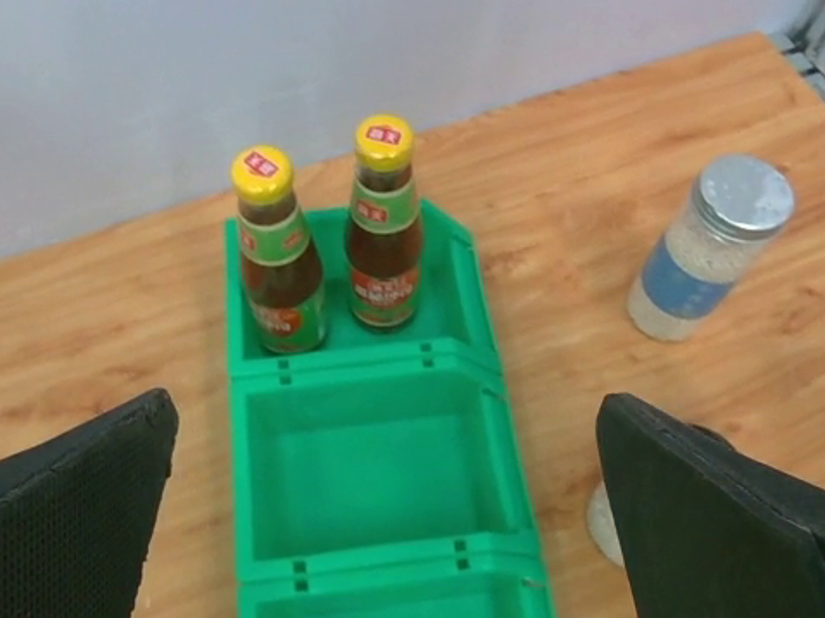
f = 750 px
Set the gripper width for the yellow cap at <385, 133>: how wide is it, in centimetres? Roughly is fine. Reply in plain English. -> The yellow cap at <385, 133> has a width of 3cm.
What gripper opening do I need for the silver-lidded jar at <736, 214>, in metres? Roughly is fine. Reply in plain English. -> The estimated width of the silver-lidded jar at <736, 214> is 0.06m.
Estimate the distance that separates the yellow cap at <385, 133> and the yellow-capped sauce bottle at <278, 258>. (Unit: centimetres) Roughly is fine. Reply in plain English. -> A straight line from the yellow cap at <385, 133> to the yellow-capped sauce bottle at <278, 258> would be 9cm long.
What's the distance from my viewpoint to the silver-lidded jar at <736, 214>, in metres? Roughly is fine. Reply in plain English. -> The silver-lidded jar at <736, 214> is at a depth of 0.44m.
